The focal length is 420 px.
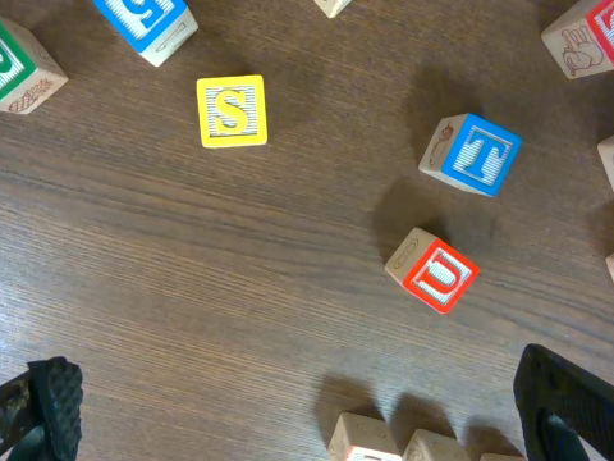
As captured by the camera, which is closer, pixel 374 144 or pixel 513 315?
pixel 374 144

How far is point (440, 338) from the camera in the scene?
250mm

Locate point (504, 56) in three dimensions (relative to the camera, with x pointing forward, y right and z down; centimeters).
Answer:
(22.3, 10.4, -9.1)

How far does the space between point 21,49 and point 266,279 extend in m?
0.160

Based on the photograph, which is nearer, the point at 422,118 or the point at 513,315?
the point at 422,118

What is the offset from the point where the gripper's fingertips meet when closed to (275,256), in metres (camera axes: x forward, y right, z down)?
(0.138, -0.012, -0.019)

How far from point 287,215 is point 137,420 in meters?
0.154

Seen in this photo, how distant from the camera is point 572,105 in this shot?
23.1 centimetres

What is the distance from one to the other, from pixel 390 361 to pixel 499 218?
0.104 meters

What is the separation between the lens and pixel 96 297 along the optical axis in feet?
0.749

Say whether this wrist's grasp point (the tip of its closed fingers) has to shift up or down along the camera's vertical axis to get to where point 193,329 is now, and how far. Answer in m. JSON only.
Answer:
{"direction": "down", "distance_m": 0.023}

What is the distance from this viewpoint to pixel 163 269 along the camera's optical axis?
22.9cm

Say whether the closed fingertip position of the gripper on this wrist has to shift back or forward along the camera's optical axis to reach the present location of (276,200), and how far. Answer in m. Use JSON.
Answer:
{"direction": "forward", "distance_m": 0.132}

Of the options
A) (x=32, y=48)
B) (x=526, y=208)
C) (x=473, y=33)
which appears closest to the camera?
(x=32, y=48)

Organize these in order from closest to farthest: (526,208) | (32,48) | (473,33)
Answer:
(32,48) → (473,33) → (526,208)

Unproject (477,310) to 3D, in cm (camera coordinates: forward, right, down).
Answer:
(24.9, 10.0, 4.7)

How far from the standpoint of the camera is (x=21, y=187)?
0.701ft

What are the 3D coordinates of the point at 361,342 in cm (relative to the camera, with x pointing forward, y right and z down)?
(24.7, 3.2, 6.6)

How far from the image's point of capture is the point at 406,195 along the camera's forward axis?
23.2 cm

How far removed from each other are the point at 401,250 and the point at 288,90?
0.105m

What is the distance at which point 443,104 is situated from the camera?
0.225 m

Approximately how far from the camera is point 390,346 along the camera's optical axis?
0.249m

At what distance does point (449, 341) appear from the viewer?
0.251 metres

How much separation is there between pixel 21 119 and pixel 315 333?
0.646 feet

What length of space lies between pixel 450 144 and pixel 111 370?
0.224m

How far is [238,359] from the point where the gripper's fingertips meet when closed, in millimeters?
157

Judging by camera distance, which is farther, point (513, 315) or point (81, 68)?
point (513, 315)
